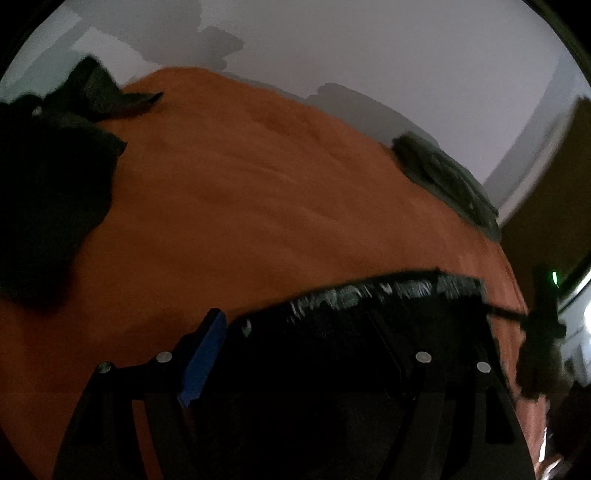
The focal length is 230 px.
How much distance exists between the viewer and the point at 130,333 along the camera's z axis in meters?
0.141

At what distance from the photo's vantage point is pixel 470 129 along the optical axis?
0.645 meters

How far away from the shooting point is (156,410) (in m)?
0.049

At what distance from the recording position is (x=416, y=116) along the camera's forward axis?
70.2 cm

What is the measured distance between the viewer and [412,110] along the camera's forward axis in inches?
27.10

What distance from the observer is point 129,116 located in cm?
30.8

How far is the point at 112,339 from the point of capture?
5.14 inches

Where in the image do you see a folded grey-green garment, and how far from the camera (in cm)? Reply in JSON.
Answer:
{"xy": [447, 181], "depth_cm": 47.2}

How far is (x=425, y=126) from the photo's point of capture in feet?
2.357
